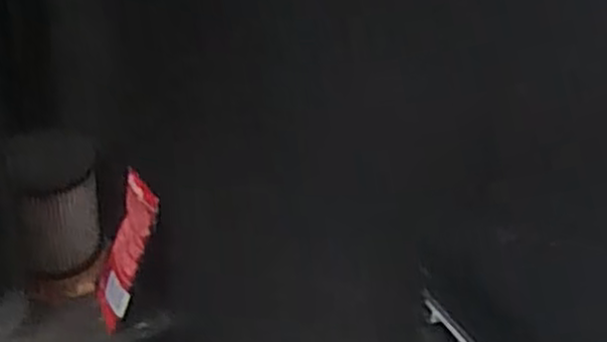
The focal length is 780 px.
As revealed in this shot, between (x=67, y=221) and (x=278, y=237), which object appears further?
(x=67, y=221)

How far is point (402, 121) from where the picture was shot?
0.47 meters

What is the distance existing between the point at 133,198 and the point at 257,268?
13.8 cm

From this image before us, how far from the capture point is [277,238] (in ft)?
2.34

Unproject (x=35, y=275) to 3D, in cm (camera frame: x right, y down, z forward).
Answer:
(-28.1, 10.9, 81.2)

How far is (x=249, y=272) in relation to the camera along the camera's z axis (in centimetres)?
77.2

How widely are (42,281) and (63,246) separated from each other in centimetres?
4.2

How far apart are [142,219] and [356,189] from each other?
0.24m

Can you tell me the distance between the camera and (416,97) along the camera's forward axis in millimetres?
439

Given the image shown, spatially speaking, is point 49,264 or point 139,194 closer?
point 139,194

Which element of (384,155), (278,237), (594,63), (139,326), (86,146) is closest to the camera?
(594,63)

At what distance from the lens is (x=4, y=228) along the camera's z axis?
756mm

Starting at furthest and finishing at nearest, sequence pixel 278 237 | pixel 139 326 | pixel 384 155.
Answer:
pixel 139 326
pixel 278 237
pixel 384 155

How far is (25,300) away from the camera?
0.79 meters

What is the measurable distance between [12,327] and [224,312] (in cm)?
21.3

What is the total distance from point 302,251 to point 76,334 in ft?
0.77

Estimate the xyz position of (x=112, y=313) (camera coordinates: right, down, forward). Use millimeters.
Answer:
(-191, 142, 776)

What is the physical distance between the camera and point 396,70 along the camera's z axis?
0.40 metres

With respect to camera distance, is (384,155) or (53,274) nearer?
(384,155)

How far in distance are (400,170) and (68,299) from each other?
42.8cm

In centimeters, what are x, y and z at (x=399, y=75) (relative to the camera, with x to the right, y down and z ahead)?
(5.0, -4.9, 40.9)

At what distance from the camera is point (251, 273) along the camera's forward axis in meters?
0.77

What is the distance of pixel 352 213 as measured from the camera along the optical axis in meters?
0.64
